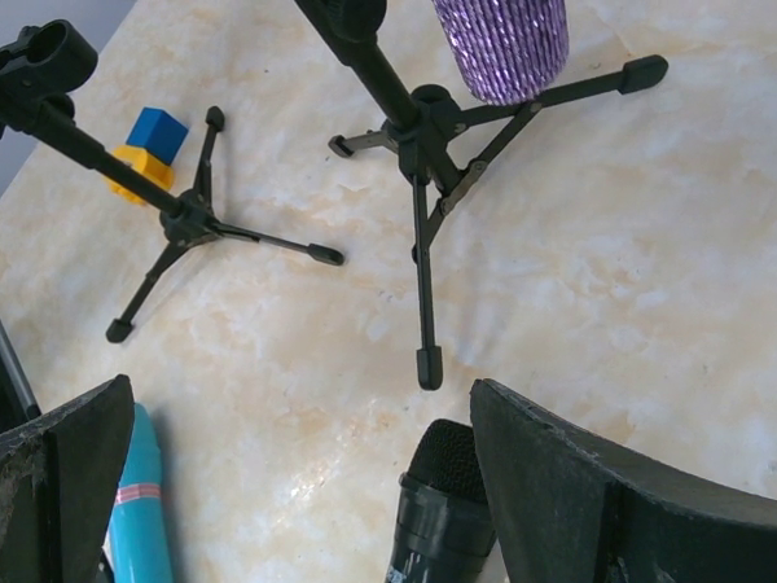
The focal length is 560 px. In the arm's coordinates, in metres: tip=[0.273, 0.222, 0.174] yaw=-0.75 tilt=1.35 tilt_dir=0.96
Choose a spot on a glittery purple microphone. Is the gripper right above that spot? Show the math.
Glittery purple microphone: at (504, 33)
Where the gripper would land: (448, 463)
Error right in the picture ≈ 0.066 m
Error up in the picture ≈ 0.112 m
Picture right, in the arm's axes = (cos(yaw), sin(yaw)) = (cos(-0.75), sin(-0.75)) = (0.732, -0.682)
Picture up, in the arm's axes = (-sin(yaw), cos(yaw)) = (0.682, 0.732)
Move = error right × picture right + error up × picture up = 0.066 × (0.732, -0.682) + 0.112 × (0.682, 0.732) = (0.125, 0.037) m
Goal = tip + move = (0.273, 0.222) + (0.125, 0.037) = (0.398, 0.259) m
Length of the move = √(0.125² + 0.037²) = 0.130 m
Lined up (within 0.02 m)? 0.130 ≥ 0.02, so no
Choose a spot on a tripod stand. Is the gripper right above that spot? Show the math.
Tripod stand: at (427, 119)
Where the gripper would land: (448, 463)
Error right in the picture ≈ 0.019 m (as if seen from straight overhead; perspective puts the point's pixel left of the landing spot)
Error up in the picture ≈ 0.154 m
Picture right, in the arm's axes = (cos(yaw), sin(yaw)) = (cos(-0.75), sin(-0.75)) = (0.732, -0.682)
Picture up, in the arm's axes = (-sin(yaw), cos(yaw)) = (0.682, 0.732)
Move = error right × picture right + error up × picture up = 0.019 × (0.732, -0.682) + 0.154 × (0.682, 0.732) = (0.119, 0.100) m
Goal = tip + move = (0.273, 0.222) + (0.119, 0.100) = (0.392, 0.322) m
Length of the move = √(0.119² + 0.100²) = 0.155 m
Lined up (within 0.02 m)? 0.155 ≥ 0.02, so no
